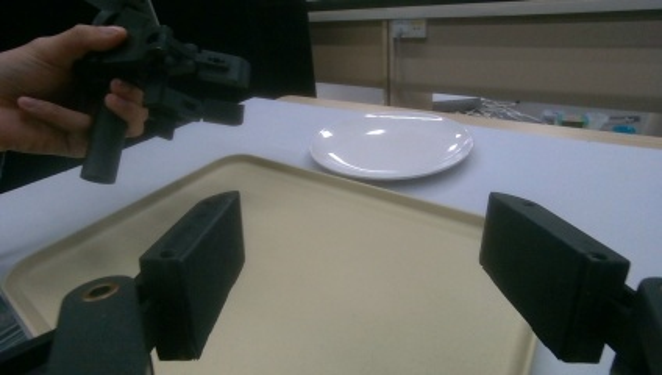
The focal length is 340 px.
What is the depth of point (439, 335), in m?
0.208
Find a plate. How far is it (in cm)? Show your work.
Location: (389, 144)
Endpoints: (311, 146), (472, 146)
Size in pixels = 472 - 311 = 161 px
Actual size ~ 19.7 cm
Depth = focal length * actual size / size in pixels = 340 * 19.7 / 161 = 41.6 cm
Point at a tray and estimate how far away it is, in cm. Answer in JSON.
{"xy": [366, 296], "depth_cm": 23.8}
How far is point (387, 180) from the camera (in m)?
0.372
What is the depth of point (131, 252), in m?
0.304
